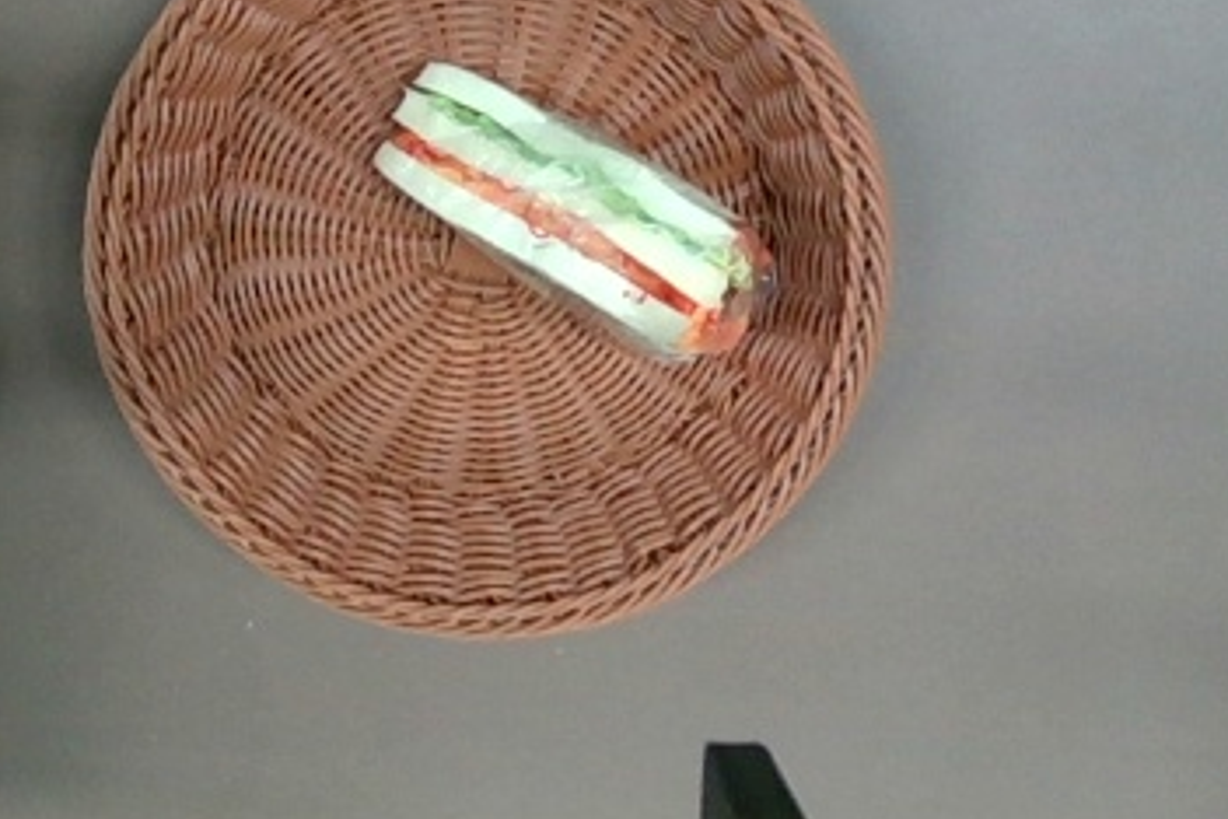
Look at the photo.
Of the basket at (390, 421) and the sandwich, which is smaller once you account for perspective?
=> sandwich
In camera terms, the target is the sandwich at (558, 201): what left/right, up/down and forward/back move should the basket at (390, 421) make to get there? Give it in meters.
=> right by 0.064, up by 0.087, back by 0.101
